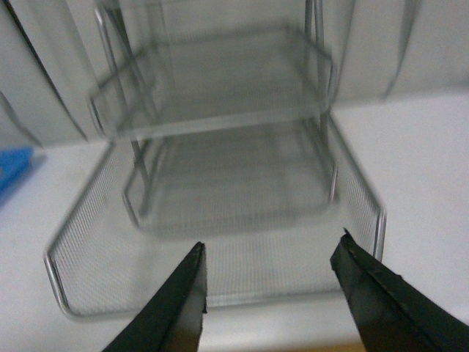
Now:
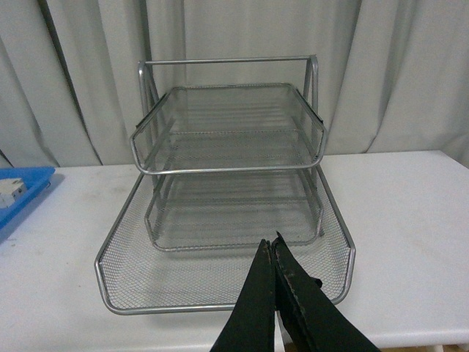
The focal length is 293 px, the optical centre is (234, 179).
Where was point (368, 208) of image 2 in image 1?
[392, 162]
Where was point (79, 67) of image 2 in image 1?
[36, 25]
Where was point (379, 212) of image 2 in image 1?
[405, 166]
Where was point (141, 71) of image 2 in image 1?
[98, 15]
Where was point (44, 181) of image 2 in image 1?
[21, 165]
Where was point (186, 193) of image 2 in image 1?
[178, 163]
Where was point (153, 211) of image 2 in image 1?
[135, 186]
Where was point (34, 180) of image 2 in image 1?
[11, 164]
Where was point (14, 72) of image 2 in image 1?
out of view
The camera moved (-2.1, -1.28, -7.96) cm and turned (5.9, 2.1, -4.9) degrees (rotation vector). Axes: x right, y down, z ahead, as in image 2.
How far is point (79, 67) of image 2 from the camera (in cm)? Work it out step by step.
In image 1: (36, 25)
Lens distortion: small
Corrected for the turn = (36, 25) rotated by (-5.9, -2.1, 4.9) degrees = (43, 42)
Parallax in x = 43 - 79 = -36 px
Pixels from centre = 43 - 234 = -191 px
Depth = (focal length * move right - pixels from centre * move ahead) / parallax = (293 * (-2.1) - (-191) * (-7.96)) / (-36) = (-615.3 - 1520.36) / (-36) = -2135.66 / (-36) = 59.3 cm
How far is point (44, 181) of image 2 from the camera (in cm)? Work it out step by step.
In image 1: (21, 165)
Lens distortion: small
Corrected for the turn = (21, 165) rotated by (-5.9, -2.1, 4.9) degrees = (6, 176)
Parallax in x = 6 - 44 = -38 px
Pixels from centre = 6 - 234 = -228 px
Depth = (focal length * move right - pixels from centre * move ahead) / parallax = (293 * (-2.1) - (-228) * (-7.96)) / (-38) = (-615.3 - 1814.88) / (-38) = -2430.18 / (-38) = 64.0 cm
